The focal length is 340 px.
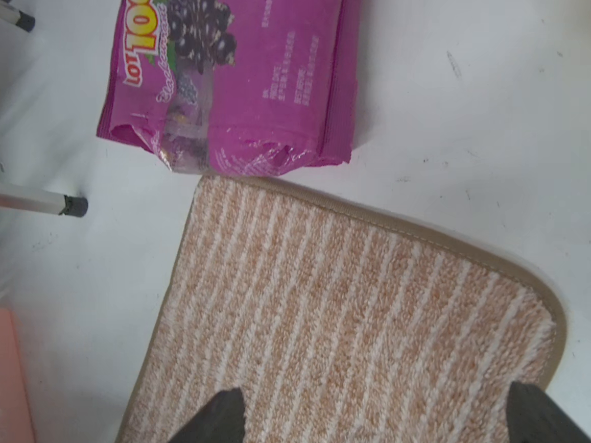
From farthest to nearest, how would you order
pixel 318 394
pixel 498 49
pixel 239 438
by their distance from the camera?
pixel 318 394
pixel 498 49
pixel 239 438

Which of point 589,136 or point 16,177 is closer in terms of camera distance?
point 589,136

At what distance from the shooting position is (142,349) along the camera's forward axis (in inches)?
10.24

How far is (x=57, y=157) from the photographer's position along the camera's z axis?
0.34 metres

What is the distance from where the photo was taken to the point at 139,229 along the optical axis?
0.27 m

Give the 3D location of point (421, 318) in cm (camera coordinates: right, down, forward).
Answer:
(6.5, 4.5, 16.9)

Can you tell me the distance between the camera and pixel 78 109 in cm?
33.0

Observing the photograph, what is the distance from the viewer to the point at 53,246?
0.32 meters

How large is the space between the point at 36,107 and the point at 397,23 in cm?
35.2

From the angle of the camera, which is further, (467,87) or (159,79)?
(159,79)

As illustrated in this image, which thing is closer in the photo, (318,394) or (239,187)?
(318,394)

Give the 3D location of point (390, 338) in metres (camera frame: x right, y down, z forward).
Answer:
(0.050, 0.056, 0.175)

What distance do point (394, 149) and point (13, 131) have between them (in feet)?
1.26

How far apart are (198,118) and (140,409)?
0.19m

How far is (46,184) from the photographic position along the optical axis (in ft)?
1.11

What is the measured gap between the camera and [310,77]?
0.530ft

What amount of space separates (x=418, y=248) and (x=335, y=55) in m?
0.10

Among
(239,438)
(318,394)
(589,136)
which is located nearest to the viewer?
(239,438)

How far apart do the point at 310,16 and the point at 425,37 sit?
0.226 ft

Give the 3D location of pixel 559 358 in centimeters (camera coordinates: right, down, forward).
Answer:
(11.7, 5.6, 14.0)

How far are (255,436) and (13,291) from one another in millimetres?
268

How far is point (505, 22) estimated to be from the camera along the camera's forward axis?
0.16 metres

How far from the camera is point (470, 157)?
0.16 m
